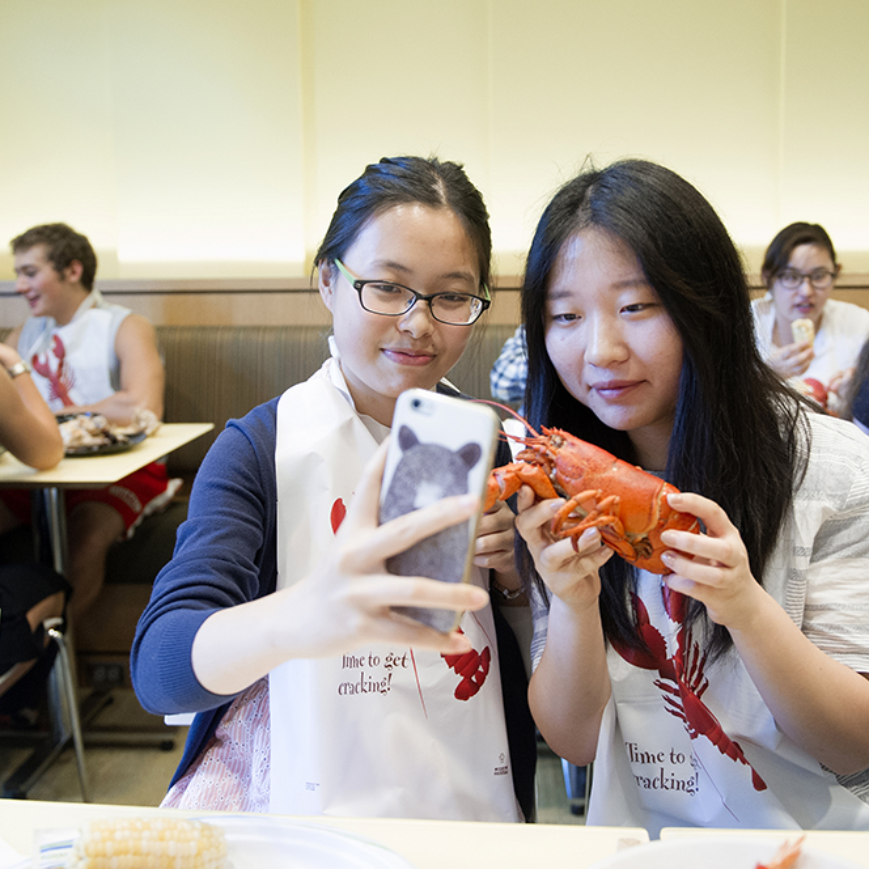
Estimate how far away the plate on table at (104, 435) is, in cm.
305.3
